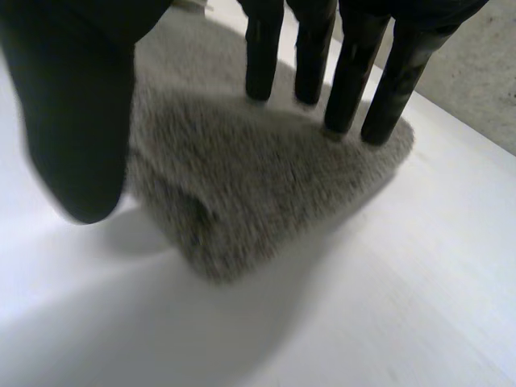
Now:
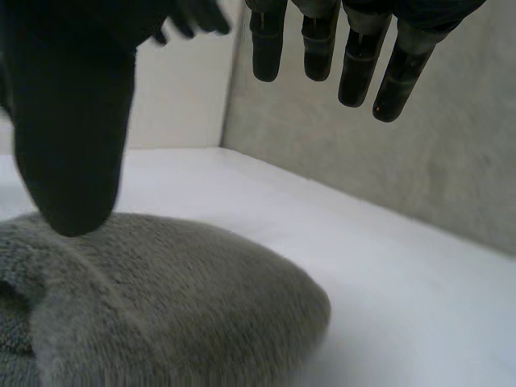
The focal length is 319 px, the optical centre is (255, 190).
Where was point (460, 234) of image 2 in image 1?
[433, 98]
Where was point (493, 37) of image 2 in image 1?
out of view
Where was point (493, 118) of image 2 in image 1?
out of view
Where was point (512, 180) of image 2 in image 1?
[504, 46]
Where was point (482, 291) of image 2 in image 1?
[431, 129]
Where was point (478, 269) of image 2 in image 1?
[435, 120]
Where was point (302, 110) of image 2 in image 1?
out of view
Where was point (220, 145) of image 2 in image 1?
out of view
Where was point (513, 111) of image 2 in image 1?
out of view
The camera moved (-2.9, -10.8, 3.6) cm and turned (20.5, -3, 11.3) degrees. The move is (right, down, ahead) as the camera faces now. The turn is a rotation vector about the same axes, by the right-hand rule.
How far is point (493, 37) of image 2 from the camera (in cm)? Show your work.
Same point in image 1: out of view, so can't triangulate
Estimated depth ≈ 52.8 cm
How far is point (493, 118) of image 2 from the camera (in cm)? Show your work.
Same point in image 1: out of view, so can't triangulate
Estimated depth ≈ 54.0 cm
